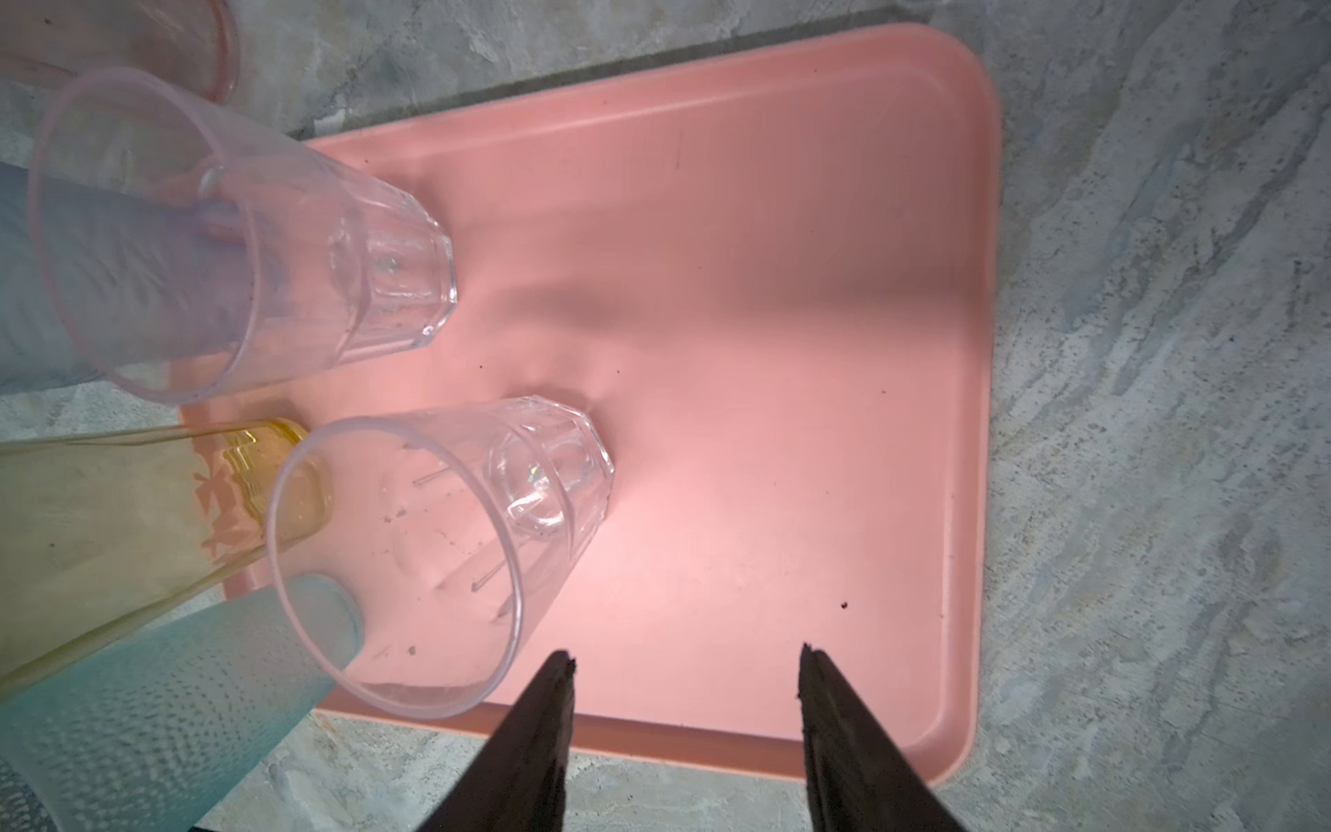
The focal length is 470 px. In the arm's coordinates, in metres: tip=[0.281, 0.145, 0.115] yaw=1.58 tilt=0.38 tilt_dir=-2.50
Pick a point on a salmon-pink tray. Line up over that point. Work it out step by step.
Salmon-pink tray: pixel (723, 229)
Going straight down, the gripper lands at: (736, 495)
Gap right in the image ≈ -0.006 m
Gap up in the image ≈ 0.099 m
Image right, in the arm's axes = (cos(yaw), sin(yaw)) = (cos(1.58), sin(1.58)) = (-0.009, 1.000)
Image up, in the arm's axes = (-sin(yaw), cos(yaw)) = (-1.000, -0.009)
Move = gap right × image right + gap up × image up = -0.006 × (-0.009, 1.000) + 0.099 × (-1.000, -0.009) = (-0.099, -0.007) m
Goal = tip + move = (0.281, 0.145) + (-0.099, -0.007) = (0.182, 0.138) m
Length of the move = √((-0.099)² + (-0.007)²) = 0.099 m
Lined up before the move (within 0.02 m)? 0.099 ≥ 0.02, so no
